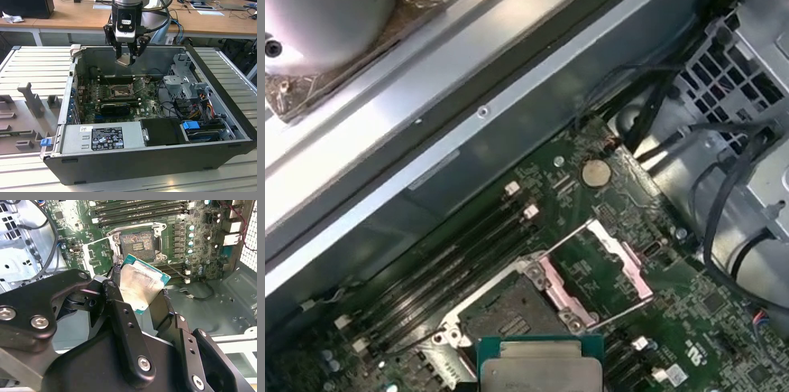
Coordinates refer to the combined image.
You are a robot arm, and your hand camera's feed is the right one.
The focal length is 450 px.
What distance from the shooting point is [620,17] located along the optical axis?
0.595 feet

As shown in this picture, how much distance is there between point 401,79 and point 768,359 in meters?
0.339

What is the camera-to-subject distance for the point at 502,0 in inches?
14.48

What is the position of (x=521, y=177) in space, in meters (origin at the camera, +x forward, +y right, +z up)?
(0.323, -0.004, 0.013)

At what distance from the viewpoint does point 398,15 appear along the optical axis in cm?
35.6

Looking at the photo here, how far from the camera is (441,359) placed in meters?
0.302

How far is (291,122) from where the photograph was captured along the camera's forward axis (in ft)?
1.157

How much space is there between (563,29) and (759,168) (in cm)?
13.5

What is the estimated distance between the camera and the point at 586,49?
0.183 metres

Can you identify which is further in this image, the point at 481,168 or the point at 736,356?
the point at 736,356

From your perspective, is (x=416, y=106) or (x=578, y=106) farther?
(x=416, y=106)

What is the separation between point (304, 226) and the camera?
167 millimetres

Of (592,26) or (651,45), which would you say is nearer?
(592,26)

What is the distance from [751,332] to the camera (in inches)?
12.08

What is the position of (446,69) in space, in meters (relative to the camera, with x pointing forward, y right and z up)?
(0.360, -0.064, 0.100)

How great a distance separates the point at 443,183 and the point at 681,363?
205 mm

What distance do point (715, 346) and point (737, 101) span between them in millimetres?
166
